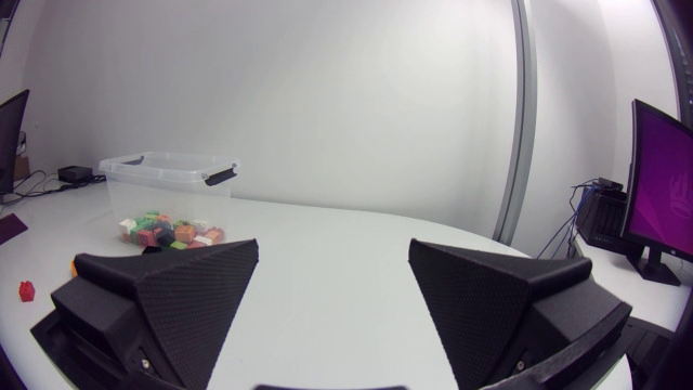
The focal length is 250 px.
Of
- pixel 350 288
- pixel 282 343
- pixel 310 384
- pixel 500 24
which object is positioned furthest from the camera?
pixel 500 24

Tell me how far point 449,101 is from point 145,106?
113.9 cm

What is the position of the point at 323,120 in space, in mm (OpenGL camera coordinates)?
(-43, 194, -759)

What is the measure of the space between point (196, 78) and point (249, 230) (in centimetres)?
57.7

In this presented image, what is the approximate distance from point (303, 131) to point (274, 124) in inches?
3.87

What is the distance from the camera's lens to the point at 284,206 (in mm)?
763

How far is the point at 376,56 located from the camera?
2.348 ft

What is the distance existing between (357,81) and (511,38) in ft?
2.32

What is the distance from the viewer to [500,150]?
0.79m

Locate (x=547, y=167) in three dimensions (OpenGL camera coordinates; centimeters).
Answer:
(92.7, 6.6, -78.9)

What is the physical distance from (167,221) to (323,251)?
31.6 centimetres

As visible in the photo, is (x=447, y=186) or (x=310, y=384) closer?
(x=310, y=384)

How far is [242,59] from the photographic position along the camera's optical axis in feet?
2.31

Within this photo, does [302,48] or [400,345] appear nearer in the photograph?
[400,345]

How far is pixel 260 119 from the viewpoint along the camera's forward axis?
0.75m

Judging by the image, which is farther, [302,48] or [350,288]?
[302,48]

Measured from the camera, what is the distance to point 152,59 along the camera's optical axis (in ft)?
2.22

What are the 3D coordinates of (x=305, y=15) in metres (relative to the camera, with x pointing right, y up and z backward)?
(-0.102, 0.552, -0.677)

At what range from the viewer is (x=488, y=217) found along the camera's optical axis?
0.85m

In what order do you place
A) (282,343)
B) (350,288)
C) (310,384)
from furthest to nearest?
(350,288), (282,343), (310,384)

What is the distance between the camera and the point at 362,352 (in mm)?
248

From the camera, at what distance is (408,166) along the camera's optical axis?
2.618 ft

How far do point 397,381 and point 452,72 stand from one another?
2.851ft
